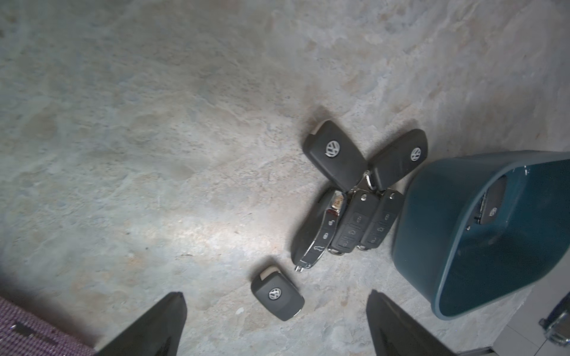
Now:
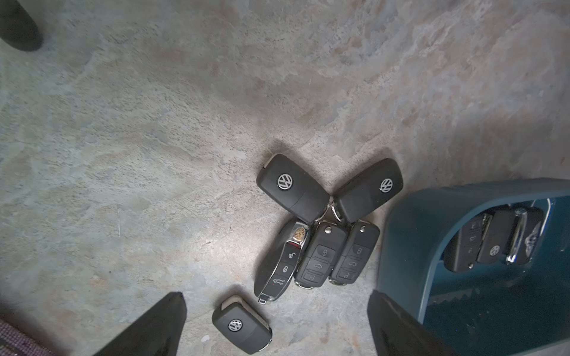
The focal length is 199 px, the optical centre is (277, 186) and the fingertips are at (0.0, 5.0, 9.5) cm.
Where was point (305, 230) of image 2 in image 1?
[343, 198]
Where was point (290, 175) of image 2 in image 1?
[338, 142]
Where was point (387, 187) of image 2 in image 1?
[416, 155]
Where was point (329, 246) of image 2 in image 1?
[363, 212]
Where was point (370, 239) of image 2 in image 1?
[397, 206]
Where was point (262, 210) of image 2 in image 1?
[302, 179]
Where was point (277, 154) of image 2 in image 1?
[327, 121]
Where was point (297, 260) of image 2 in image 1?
[335, 227]
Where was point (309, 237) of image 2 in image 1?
[345, 205]
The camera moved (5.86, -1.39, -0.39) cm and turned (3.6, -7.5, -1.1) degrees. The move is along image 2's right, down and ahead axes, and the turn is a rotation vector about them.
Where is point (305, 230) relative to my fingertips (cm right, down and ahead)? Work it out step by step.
In image 1: (343, 198)
Lens distortion: small
Without the rotation = (343, 198) rotated by (-3.6, 7.5, 1.1) degrees = (374, 213)
Shift in x = 374 - 305 = 69 px
Pixels from centre = 374 - 277 = 97 px
Depth = (focal length * move right - pixels from centre * move ahead) / shift = (199 * 5.86 - 97 * (-0.39)) / 69 = (1166.14 - (-37.83)) / 69 = 1203.97 / 69 = 17.4 cm
Right of the camera ~ 2.5 cm
Down from the camera ~ 3.6 cm
From the fingertips = (right, down, depth) - fingertips = (2.5, 3.6, 17.4) - (0.0, 5.0, 9.5) = (2.5, -1.4, 7.9) cm
If I closed now, would that point be between the fingertips? no
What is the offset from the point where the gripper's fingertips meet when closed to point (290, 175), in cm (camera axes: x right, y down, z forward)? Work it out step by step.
In image 1: (338, 142)
Lens distortion: small
Without the rotation = (338, 142) rotated by (-3.6, 7.5, 1.1) degrees = (368, 155)
Shift in x = 368 - 290 = 78 px
Pixels from centre = 368 - 277 = 91 px
Depth = (focal length * move right - pixels from centre * move ahead) / shift = (199 * 5.86 - 91 * (-0.39)) / 78 = (1166.14 - (-35.49)) / 78 = 1201.63 / 78 = 15.4 cm
Right of the camera = (x - centre x) * depth / focal length = (290 - 277) * 15.4 / 199 = 1.0 cm
Down from the camera = (y - centre y) * depth / focal length = (175 - 186) * 15.4 / 199 = -0.9 cm
From the fingertips = (right, down, depth) - fingertips = (1.0, -0.9, 15.4) - (0.0, 5.0, 9.5) = (1.0, -5.9, 5.9) cm
If I closed now, would that point be between the fingertips? no
